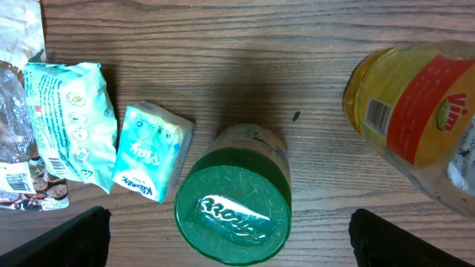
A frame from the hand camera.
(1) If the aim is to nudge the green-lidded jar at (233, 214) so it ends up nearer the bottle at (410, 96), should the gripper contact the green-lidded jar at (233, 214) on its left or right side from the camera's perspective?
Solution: left
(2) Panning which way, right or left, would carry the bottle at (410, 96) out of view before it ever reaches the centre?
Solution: left
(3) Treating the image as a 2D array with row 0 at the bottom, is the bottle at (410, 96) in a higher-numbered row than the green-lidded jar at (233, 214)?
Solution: yes
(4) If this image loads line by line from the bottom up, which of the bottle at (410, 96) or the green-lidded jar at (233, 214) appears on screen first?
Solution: the green-lidded jar
